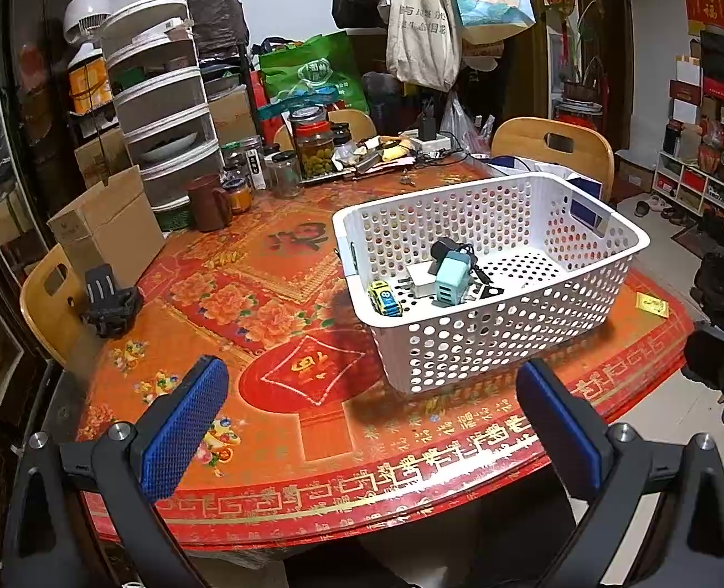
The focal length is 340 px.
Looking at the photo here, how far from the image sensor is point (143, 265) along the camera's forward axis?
2.029ft

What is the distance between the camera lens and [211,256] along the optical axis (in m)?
0.630

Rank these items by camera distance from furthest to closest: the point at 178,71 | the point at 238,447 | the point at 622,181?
the point at 622,181 > the point at 178,71 > the point at 238,447

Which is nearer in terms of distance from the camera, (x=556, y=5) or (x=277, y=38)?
(x=277, y=38)

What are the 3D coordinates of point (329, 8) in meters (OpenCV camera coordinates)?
(-0.168, -1.345, 1.187)

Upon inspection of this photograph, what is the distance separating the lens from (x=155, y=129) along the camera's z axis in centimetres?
60.8

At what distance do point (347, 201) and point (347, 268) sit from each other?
18.17 inches

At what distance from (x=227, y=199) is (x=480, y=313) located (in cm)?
64.5

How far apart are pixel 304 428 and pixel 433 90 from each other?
1.188 meters

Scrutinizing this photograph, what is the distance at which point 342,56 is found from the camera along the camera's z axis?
43.85 inches

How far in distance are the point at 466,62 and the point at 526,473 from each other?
1.204 m

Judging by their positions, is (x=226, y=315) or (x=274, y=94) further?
(x=274, y=94)

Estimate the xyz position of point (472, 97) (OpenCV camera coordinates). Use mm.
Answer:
(423, -746, 1094)

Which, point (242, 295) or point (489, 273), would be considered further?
point (242, 295)

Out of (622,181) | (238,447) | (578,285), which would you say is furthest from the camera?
(622,181)

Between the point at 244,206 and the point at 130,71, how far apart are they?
47.1 centimetres

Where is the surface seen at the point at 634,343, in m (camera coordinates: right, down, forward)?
(0.328, 0.071, 0.312)

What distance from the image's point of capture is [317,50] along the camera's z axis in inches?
41.43

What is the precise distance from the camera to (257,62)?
3.782 feet

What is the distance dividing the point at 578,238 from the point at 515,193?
10.9 cm

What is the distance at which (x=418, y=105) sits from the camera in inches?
46.50

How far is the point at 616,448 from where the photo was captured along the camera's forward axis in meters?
0.060

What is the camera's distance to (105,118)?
0.916 metres
